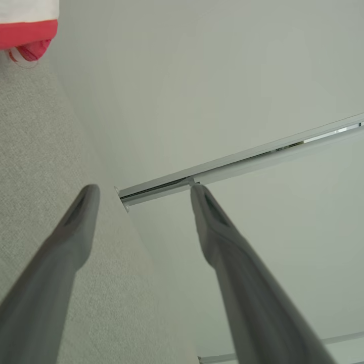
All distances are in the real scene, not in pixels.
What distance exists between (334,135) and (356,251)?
0.516 m

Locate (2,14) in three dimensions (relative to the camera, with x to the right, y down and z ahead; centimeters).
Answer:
(-12.9, -12.2, 15.7)

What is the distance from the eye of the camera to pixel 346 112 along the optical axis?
754 mm

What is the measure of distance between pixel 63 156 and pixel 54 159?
25 mm

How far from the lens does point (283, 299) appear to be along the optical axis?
64 mm

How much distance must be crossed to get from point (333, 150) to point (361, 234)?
38.5 cm

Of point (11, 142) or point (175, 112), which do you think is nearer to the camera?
point (11, 142)

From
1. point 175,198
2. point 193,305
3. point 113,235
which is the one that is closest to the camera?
point 113,235

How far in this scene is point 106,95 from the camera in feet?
2.205

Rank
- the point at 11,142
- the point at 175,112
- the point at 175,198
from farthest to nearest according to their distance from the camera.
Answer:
the point at 175,198, the point at 175,112, the point at 11,142

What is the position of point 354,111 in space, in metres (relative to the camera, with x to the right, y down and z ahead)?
(0.494, -0.204, 0.754)

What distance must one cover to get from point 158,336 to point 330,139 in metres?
0.728

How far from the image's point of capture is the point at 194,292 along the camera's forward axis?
108.8 cm

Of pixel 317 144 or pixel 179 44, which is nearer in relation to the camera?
pixel 179 44

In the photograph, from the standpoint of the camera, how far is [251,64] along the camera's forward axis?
26.32 inches

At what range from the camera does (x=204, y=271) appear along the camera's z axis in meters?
1.028

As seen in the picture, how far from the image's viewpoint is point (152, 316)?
424 millimetres

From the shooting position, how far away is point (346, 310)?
3.700 ft

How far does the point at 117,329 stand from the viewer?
0.299m

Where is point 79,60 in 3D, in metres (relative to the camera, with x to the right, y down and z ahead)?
(-0.273, -0.326, 0.621)

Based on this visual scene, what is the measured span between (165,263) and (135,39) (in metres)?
0.800

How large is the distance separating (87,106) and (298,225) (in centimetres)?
82.5

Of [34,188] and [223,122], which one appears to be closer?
[34,188]
